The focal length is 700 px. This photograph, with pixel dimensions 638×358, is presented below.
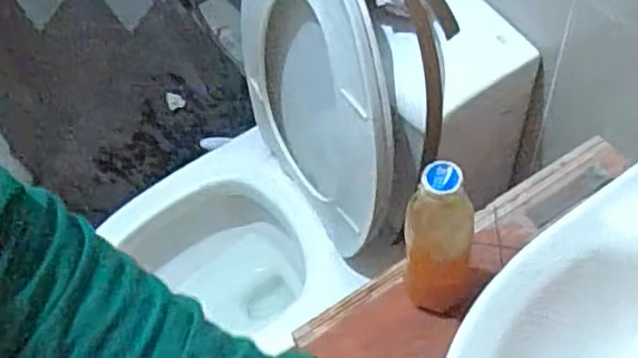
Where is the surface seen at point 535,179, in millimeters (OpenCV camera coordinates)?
(222, 0, 711)

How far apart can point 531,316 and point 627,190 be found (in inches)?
5.30

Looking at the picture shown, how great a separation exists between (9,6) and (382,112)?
61.1 centimetres

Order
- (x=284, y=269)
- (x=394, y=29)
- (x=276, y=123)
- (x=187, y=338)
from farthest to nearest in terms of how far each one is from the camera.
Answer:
(x=284, y=269) → (x=276, y=123) → (x=394, y=29) → (x=187, y=338)

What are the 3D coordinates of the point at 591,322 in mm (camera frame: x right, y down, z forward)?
(243, 128, 616)

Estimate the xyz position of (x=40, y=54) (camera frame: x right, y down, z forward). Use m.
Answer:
(-0.451, -0.203, 1.164)

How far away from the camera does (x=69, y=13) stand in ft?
3.974

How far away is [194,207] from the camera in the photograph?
1170 mm

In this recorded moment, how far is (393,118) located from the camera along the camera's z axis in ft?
2.810

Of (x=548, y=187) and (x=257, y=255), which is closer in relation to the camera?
(x=548, y=187)

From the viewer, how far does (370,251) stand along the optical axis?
953 millimetres

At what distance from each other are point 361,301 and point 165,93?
839 millimetres

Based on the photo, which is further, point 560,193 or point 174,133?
point 174,133

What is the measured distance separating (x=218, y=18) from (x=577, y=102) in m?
1.064

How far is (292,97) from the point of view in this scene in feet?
3.261

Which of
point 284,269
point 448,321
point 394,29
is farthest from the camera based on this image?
point 284,269

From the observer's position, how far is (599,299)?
60.7 centimetres

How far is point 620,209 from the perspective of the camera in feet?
1.904

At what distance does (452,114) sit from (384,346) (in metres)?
0.252

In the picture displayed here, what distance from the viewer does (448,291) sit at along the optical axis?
644mm

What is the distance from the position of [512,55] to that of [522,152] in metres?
0.164

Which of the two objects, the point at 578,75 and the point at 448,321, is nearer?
the point at 448,321

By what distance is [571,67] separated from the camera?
79.6cm
